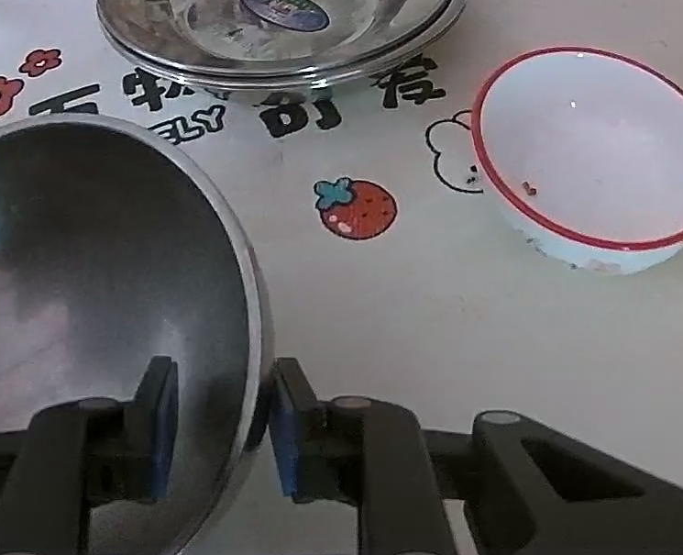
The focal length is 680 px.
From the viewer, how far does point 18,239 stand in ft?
0.535

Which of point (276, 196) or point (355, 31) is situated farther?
point (355, 31)

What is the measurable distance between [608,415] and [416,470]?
14.0 centimetres

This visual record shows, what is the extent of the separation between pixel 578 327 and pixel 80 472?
0.177m

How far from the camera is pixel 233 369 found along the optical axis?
0.451 ft

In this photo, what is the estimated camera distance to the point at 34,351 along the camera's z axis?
0.527 feet

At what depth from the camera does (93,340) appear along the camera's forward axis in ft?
0.521

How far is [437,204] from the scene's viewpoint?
244mm

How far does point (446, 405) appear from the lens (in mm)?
202

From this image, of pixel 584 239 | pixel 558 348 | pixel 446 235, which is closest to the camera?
pixel 584 239

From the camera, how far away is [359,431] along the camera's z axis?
0.096 meters

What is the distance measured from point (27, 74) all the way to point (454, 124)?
202 millimetres

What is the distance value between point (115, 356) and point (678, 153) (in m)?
0.193

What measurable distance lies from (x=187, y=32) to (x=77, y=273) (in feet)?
0.535

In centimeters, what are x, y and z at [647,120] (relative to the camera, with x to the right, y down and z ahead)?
(11.4, -5.3, 22.5)

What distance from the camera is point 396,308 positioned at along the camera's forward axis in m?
0.221

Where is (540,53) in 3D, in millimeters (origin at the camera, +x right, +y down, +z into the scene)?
(75, -79, 231)

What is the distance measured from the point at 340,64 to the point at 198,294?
125 mm

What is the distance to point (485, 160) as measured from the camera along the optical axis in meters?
0.205

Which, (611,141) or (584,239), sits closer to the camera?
(584,239)

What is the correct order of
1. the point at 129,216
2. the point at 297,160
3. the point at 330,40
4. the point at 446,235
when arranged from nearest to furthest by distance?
the point at 129,216, the point at 446,235, the point at 297,160, the point at 330,40

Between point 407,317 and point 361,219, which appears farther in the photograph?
point 361,219

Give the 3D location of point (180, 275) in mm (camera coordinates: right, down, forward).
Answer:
(-36, 0, 150)
